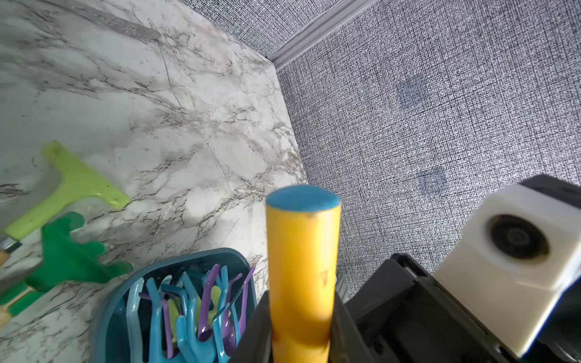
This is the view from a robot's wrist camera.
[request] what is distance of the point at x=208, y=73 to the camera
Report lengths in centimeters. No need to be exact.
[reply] 40 cm
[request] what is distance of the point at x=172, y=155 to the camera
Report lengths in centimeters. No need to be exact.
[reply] 30 cm
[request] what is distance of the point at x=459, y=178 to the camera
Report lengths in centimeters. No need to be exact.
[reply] 52 cm
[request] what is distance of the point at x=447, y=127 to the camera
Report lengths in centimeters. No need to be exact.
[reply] 51 cm
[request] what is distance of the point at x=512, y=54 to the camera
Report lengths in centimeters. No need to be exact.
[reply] 44 cm
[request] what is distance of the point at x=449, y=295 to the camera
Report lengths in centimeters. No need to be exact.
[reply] 11 cm
